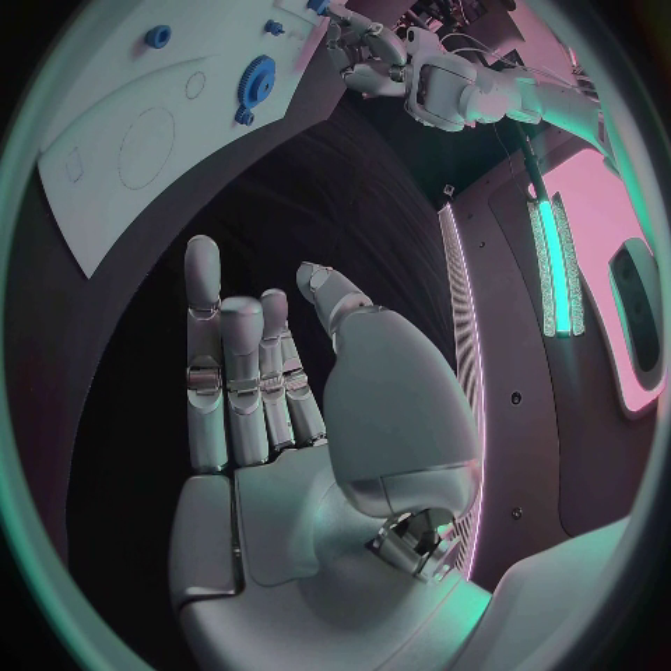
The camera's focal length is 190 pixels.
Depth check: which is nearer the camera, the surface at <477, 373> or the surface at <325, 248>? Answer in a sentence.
Depth-wise, of the surface at <477, 373> and the surface at <325, 248>, the nearer is the surface at <325, 248>.

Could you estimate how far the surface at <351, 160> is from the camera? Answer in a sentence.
The range from the camera to the surface at <351, 160> is 1.24 m.

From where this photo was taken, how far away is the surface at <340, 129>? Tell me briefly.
The depth at the surface at <340, 129> is 1.29 m.

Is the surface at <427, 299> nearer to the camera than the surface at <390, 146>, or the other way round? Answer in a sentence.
Weighing the surface at <390, 146> against the surface at <427, 299> for camera distance, the nearer is the surface at <427, 299>.

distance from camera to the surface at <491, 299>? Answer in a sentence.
The z-distance from the camera to the surface at <491, 299> is 1.41 m.

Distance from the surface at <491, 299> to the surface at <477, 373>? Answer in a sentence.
A string stretched from the surface at <477, 373> to the surface at <491, 299> would measure 0.61 m.

